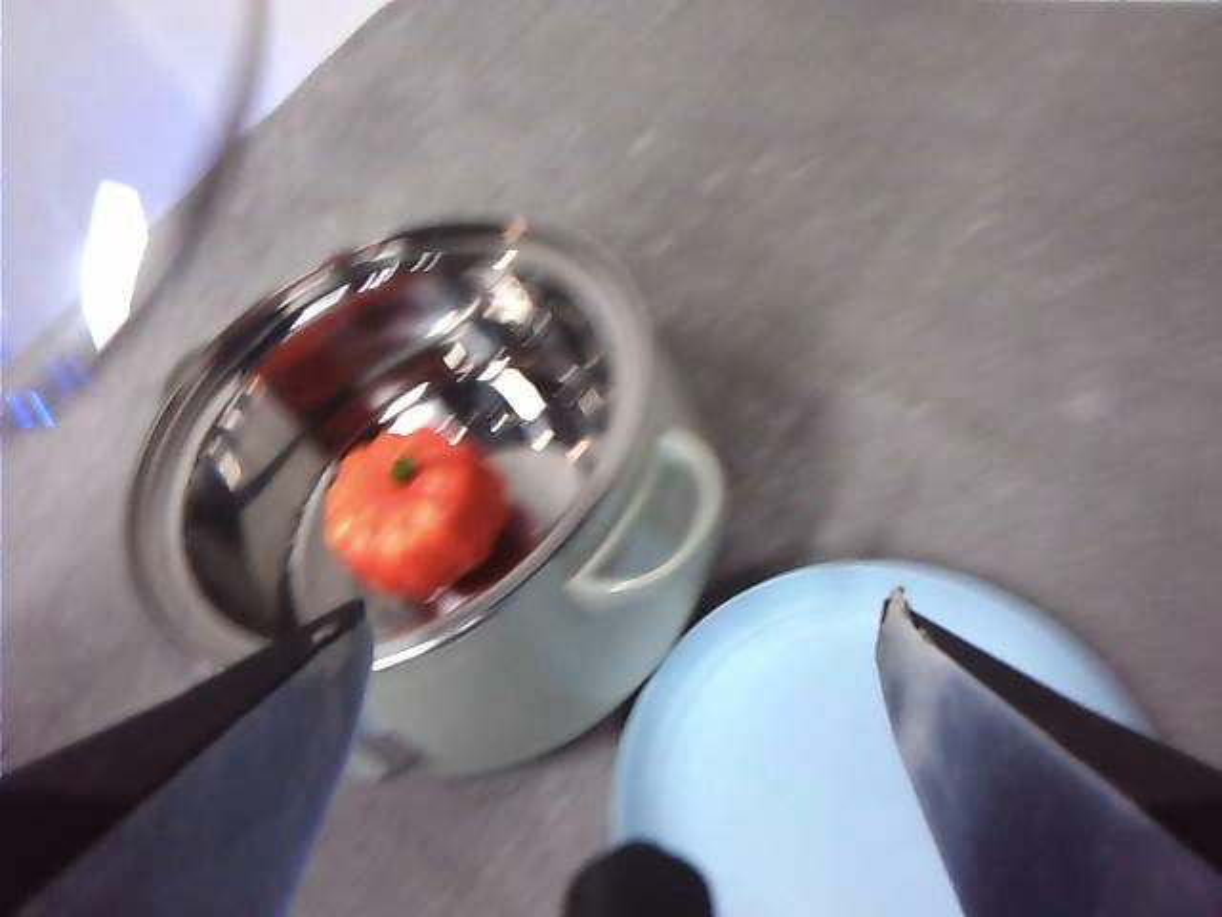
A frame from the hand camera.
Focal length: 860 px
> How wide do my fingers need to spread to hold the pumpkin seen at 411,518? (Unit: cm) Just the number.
7.7
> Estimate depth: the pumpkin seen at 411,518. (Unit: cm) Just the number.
36.2
